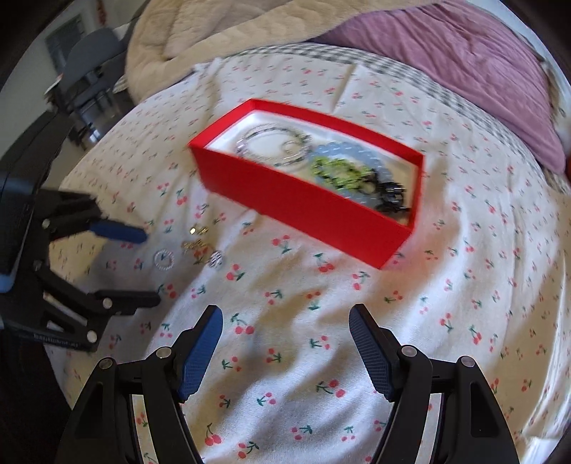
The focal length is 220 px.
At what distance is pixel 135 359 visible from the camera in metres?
0.129

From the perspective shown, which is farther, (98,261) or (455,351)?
(98,261)

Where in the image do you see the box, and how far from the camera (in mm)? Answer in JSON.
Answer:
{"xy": [303, 203], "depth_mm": 145}

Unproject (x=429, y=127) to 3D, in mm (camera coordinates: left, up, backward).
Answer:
(-205, 177, -228)

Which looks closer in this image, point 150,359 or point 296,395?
point 150,359

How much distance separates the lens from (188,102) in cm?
30.2

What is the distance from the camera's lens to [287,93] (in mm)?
271

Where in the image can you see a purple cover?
(464,53)

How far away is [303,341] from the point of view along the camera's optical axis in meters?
0.135

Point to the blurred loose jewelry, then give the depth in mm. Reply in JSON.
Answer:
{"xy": [164, 259], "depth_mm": 171}

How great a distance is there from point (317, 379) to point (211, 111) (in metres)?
0.325

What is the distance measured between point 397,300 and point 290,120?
18.2 centimetres

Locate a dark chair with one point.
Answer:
(89, 71)

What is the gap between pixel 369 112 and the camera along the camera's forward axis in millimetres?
246

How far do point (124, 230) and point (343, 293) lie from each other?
191mm

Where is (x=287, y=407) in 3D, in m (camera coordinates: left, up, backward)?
(0.000, -0.102, -0.117)

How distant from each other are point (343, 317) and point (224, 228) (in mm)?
117

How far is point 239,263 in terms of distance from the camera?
0.543 ft

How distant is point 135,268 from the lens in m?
0.164

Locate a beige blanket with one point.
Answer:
(213, 32)

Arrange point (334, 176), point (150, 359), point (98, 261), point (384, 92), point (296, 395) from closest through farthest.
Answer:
point (150, 359) → point (296, 395) → point (334, 176) → point (98, 261) → point (384, 92)

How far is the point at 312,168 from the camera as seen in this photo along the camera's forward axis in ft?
0.473
